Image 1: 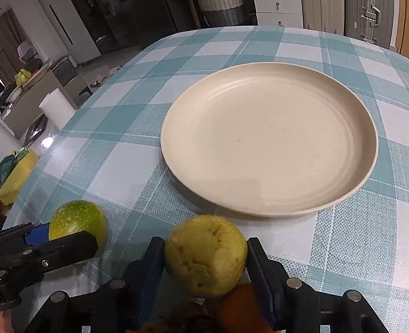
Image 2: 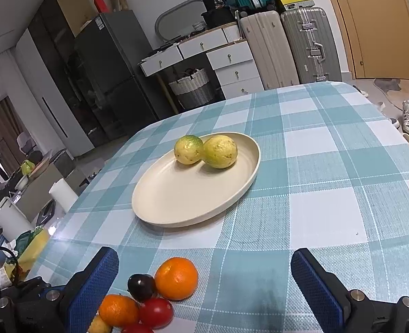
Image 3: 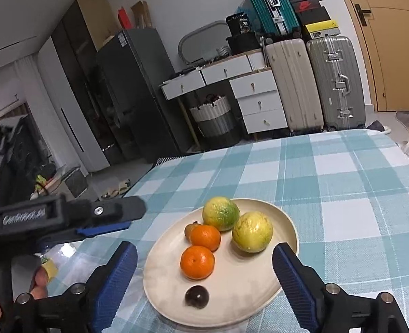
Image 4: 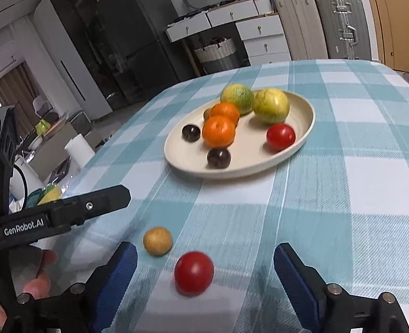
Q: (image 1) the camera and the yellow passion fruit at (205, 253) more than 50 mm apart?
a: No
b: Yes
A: b: Yes
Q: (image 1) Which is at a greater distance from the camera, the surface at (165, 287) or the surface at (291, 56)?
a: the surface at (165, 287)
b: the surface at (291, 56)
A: b: the surface at (291, 56)
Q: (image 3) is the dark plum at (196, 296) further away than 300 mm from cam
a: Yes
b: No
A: b: No
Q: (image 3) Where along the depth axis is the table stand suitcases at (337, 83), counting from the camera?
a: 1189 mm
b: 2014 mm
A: a: 1189 mm
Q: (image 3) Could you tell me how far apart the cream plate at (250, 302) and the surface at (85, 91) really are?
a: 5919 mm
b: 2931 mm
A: b: 2931 mm
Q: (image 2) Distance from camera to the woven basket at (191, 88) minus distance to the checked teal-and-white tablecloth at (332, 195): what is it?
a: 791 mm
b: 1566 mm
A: b: 1566 mm
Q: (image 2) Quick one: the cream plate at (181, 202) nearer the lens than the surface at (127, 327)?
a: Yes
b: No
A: b: No
